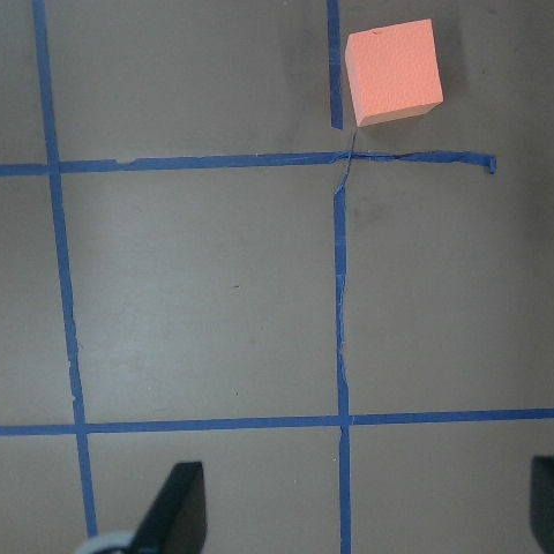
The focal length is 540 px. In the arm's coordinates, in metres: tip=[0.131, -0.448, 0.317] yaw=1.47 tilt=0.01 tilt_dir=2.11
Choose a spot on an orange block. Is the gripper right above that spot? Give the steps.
Orange block: pixel (389, 60)
Going straight down, the gripper lands at: (337, 309)
Offset right in the picture ~ 0.040 m
Offset up in the picture ~ 0.191 m
Picture right, in the arm's axes = (cos(yaw), sin(yaw)) = (cos(1.47), sin(1.47)) = (0.101, 0.995)
Picture up, in the arm's axes = (-sin(yaw), cos(yaw)) = (-0.995, 0.101)
Move = offset right * picture right + offset up * picture up = 0.040 * (0.101, 0.995) + 0.191 * (-0.995, 0.101) = (-0.186, 0.059) m
New position = tip + move = (0.131, -0.448) + (-0.186, 0.059) = (-0.055, -0.389) m
Distance to move = sqrt((-0.186)**2 + 0.059**2) = 0.195 m
Lined up (within 0.02 m)? 0.195 >= 0.02, so no
